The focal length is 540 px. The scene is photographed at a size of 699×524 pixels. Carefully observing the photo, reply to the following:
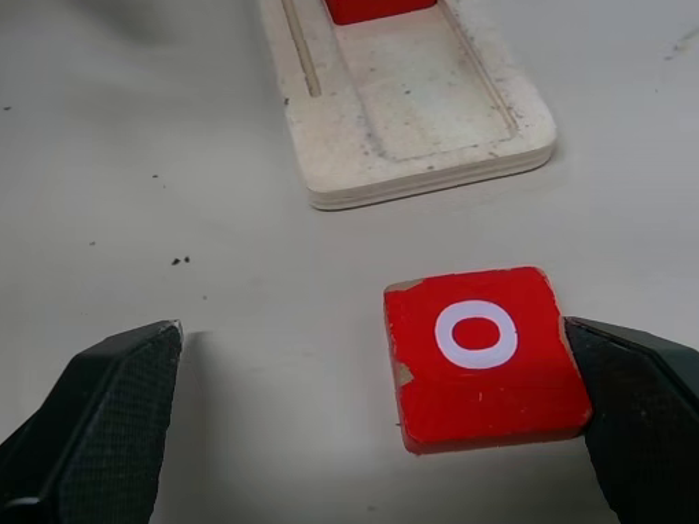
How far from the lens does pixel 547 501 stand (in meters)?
0.092

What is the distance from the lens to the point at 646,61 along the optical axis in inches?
6.00

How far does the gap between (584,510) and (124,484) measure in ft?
0.240

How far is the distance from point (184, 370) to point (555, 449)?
71mm

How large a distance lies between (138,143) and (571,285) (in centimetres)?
11.1

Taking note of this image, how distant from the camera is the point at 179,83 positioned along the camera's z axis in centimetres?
15.4

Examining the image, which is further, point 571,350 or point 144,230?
point 144,230

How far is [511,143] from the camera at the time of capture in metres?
0.131

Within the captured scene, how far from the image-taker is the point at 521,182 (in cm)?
13.0

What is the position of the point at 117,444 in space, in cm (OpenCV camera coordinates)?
(-3.0, 2.4, 6.8)

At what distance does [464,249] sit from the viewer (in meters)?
0.121

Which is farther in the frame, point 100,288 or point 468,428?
point 100,288

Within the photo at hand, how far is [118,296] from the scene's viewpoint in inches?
4.57

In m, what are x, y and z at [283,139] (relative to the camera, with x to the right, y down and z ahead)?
(-0.017, -0.032, 0.141)

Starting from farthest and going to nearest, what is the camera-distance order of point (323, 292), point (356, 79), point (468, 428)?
1. point (356, 79)
2. point (323, 292)
3. point (468, 428)

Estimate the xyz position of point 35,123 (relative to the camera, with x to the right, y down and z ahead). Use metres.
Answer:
(-0.088, -0.039, 0.147)

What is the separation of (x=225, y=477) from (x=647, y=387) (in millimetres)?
69

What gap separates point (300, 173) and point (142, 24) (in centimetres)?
8.4

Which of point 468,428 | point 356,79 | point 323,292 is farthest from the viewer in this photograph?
point 356,79

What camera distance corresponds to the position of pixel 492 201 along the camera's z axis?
127 millimetres

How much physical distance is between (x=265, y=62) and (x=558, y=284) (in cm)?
10.2

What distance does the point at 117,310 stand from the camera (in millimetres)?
114

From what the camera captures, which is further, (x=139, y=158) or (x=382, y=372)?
(x=139, y=158)
